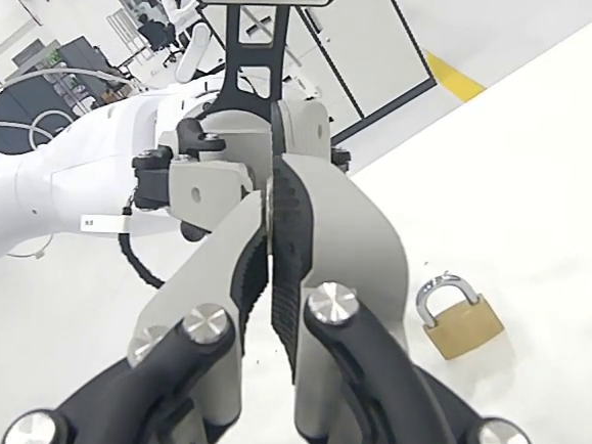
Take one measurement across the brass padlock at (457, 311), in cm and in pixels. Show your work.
Actual span ≈ 4.3 cm
Endpoints: (425, 332), (482, 296)
Span in the image = √((482 - 425)² + (332 - 296)²) = 67 px
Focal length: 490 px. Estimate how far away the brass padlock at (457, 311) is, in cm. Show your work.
Distance = focal length · actual span / span in the image = 490 · 4.3 / 67 = 31.4 cm
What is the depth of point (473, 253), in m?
0.389
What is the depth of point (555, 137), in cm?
42.8
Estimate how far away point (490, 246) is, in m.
0.383
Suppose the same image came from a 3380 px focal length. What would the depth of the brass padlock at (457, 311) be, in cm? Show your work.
Distance = focal length · actual span / span in the image = 3380 · 4.3 / 67 = 216.9 cm
